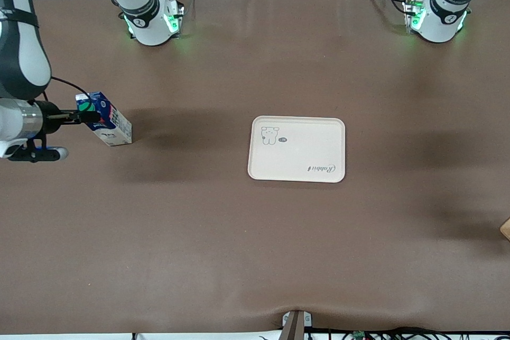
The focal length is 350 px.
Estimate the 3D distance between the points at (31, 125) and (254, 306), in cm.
68.6
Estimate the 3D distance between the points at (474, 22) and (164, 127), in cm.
118.1
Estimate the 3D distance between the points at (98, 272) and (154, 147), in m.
0.400
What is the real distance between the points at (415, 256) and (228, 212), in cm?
56.7
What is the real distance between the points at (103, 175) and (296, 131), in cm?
63.6
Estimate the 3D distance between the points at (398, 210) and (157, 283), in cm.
73.8
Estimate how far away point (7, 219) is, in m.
1.067
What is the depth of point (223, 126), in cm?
116.2
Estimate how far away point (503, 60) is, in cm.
123.8
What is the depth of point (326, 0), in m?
1.330
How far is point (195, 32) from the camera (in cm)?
130.1
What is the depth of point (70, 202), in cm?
108.5
